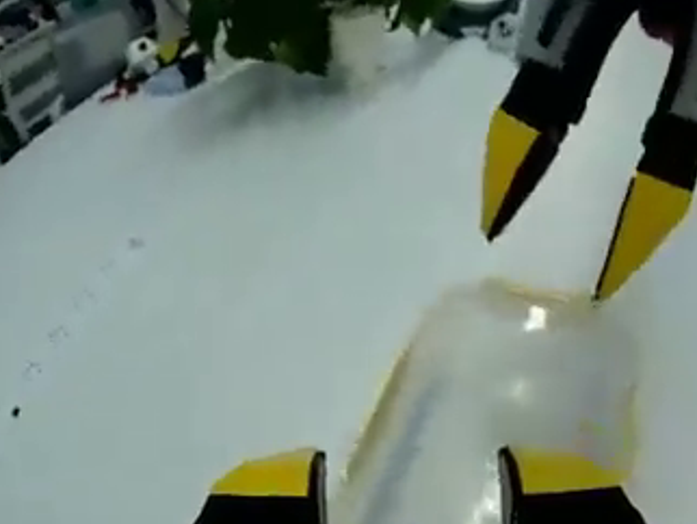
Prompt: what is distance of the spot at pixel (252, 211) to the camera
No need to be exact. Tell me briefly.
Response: 17 inches.

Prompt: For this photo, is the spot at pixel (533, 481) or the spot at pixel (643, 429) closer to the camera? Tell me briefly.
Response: Looks like the spot at pixel (533, 481).

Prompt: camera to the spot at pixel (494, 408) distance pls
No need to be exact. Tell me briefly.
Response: That's 10 inches.

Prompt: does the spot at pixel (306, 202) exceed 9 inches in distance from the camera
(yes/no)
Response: yes

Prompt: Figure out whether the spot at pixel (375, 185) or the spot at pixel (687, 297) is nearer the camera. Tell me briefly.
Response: That would be the spot at pixel (687, 297).

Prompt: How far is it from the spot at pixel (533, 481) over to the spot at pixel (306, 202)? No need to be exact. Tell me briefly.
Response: That's roughly 15 inches.

